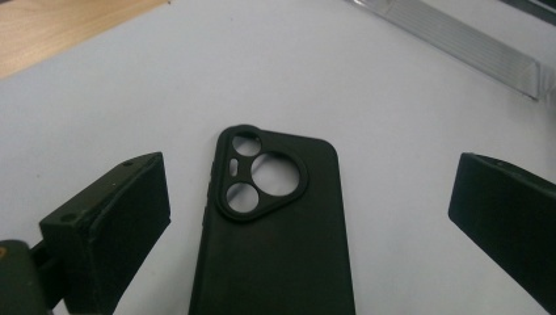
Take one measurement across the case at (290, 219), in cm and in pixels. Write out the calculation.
Real span ≈ 7.7 cm
Edge pixels: (203, 219), (344, 219)
Span in the image = 344 - 203 = 141 px
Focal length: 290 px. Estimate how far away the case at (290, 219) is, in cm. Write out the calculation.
Depth = focal length * real span / span in the image = 290 * 7.7 / 141 = 15.8 cm
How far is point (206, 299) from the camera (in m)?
0.126
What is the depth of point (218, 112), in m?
0.198
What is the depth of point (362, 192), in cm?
18.8
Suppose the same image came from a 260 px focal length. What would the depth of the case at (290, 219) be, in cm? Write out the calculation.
Depth = focal length * real span / span in the image = 260 * 7.7 / 141 = 14.2 cm
